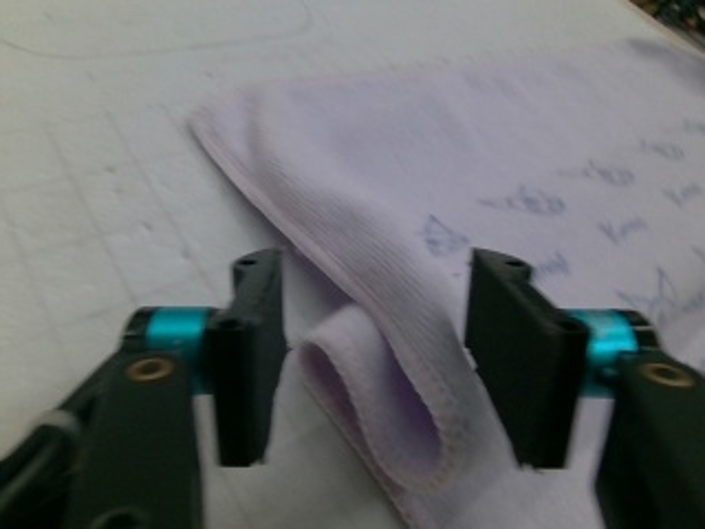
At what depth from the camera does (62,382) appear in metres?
0.108

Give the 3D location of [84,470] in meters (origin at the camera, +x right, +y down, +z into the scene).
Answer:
(-0.029, 0.022, 0.050)

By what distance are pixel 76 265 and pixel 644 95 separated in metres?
0.335

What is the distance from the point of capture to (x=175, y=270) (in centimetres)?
13.4

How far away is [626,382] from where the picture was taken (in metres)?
0.067

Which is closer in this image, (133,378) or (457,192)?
(133,378)

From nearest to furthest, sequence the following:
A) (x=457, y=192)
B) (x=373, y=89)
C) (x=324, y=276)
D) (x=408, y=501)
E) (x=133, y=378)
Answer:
(x=133, y=378)
(x=408, y=501)
(x=324, y=276)
(x=457, y=192)
(x=373, y=89)

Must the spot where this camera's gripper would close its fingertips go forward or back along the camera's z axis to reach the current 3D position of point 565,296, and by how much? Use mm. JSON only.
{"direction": "forward", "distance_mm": 54}

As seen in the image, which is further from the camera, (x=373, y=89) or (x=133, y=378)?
(x=373, y=89)

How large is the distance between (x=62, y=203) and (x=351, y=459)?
0.355 feet

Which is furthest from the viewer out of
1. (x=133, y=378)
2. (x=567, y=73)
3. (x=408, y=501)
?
(x=567, y=73)

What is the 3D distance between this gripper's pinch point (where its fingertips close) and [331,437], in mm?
39

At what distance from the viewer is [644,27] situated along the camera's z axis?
405 mm

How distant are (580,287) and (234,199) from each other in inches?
4.90

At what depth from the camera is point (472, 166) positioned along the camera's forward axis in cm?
20.8

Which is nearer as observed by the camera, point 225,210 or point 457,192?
point 225,210

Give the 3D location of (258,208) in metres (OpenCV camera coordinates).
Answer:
(-0.030, -0.018, 0.151)

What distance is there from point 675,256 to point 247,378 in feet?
0.649

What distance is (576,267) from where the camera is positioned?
178 millimetres

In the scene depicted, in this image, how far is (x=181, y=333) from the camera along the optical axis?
0.246ft

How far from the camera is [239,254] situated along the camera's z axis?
0.471 feet

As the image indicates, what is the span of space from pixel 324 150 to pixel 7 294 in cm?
11.0

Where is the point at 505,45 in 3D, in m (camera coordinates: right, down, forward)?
(0.093, -0.134, 0.296)

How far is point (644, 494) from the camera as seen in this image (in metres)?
0.063

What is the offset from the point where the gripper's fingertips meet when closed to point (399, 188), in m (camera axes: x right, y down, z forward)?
(0.013, -0.036, 0.070)

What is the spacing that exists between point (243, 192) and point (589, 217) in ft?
0.458

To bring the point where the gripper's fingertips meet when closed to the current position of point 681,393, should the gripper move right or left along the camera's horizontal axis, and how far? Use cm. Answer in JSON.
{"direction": "right", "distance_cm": 3.9}
